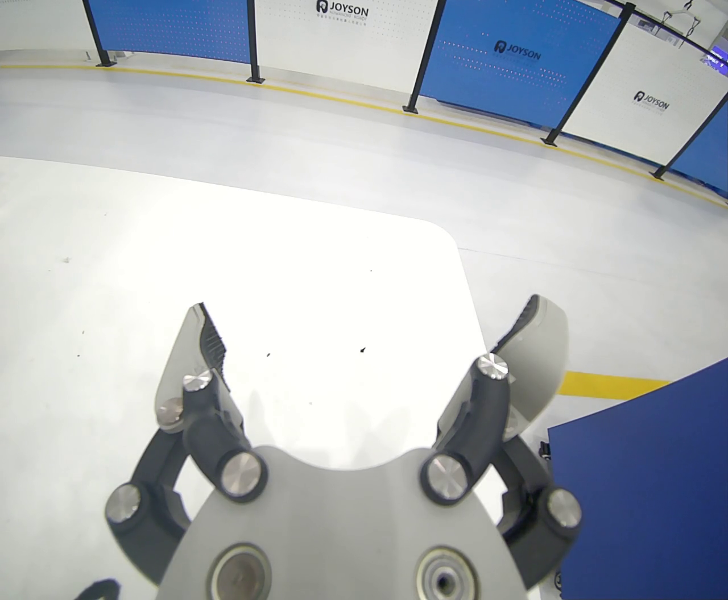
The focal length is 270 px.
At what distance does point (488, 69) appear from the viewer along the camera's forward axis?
222.8 centimetres

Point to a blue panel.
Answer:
[642,484]

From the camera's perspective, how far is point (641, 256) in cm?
168.3

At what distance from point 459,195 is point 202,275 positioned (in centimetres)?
179.5

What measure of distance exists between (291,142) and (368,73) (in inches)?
43.85

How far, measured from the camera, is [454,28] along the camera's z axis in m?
2.020

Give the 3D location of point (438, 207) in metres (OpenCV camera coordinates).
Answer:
(0.502, -0.498, 1.638)

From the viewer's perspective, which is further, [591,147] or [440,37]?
[591,147]

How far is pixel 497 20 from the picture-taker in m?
1.964

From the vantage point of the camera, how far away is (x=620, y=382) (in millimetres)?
1094

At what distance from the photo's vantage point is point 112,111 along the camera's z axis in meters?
1.813

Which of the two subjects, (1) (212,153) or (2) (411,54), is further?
(2) (411,54)

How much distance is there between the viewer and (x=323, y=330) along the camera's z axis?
11.08 inches

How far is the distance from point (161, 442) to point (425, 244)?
370 mm

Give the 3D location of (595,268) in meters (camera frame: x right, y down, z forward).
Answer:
(1.393, -0.121, 1.508)

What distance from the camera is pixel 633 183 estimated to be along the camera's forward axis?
250.4cm

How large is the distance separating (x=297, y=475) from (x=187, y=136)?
222.7cm

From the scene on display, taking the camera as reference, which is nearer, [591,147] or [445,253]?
[445,253]
